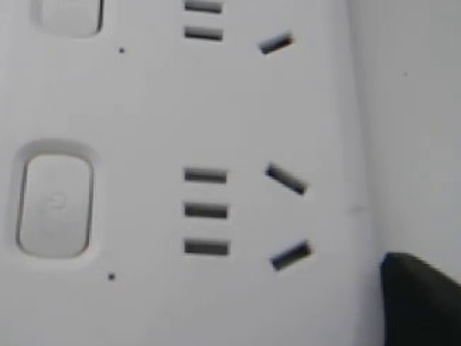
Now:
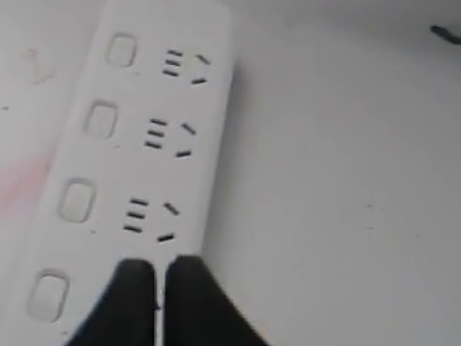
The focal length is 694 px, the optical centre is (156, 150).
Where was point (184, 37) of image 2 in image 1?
out of view
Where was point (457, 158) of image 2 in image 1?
out of view
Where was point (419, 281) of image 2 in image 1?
out of view
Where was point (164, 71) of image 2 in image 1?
out of view
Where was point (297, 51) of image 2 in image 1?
out of view
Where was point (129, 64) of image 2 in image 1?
out of view
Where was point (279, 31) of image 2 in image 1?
out of view
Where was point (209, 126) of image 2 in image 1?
out of view
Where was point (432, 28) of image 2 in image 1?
out of view
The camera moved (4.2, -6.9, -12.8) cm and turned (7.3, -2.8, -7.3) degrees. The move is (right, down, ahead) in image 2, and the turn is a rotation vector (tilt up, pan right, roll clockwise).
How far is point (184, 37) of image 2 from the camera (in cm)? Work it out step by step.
Same point in image 1: out of view, so can't triangulate
Depth by eye ≈ 33.6 cm
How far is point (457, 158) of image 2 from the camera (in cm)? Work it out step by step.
Same point in image 1: out of view, so can't triangulate
Depth by eye ≈ 36.7 cm
